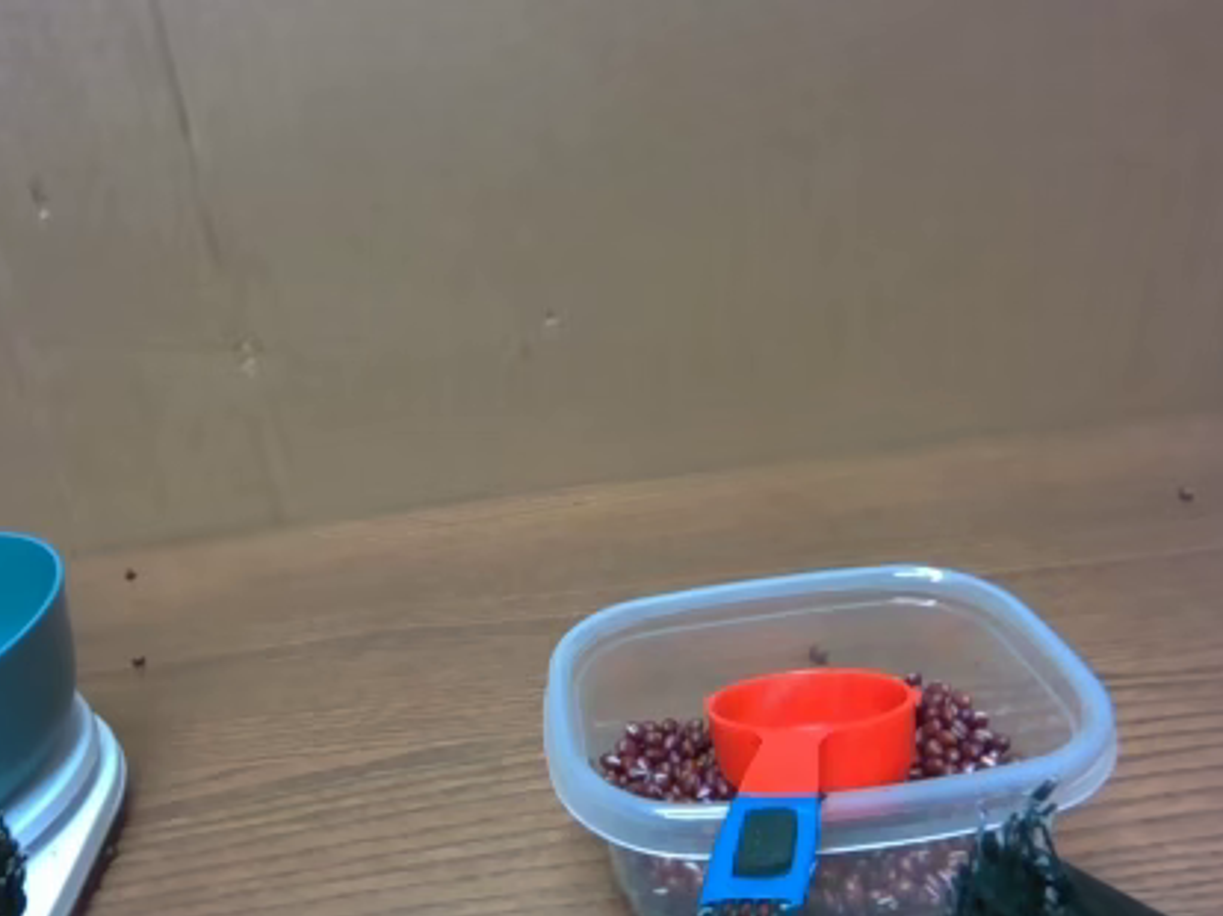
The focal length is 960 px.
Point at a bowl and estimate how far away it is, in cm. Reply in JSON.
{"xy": [899, 619], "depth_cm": 33.8}
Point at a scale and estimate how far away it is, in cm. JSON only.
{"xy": [66, 808], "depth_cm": 36.0}
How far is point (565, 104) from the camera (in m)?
0.531
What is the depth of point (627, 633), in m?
0.339
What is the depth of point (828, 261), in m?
0.565
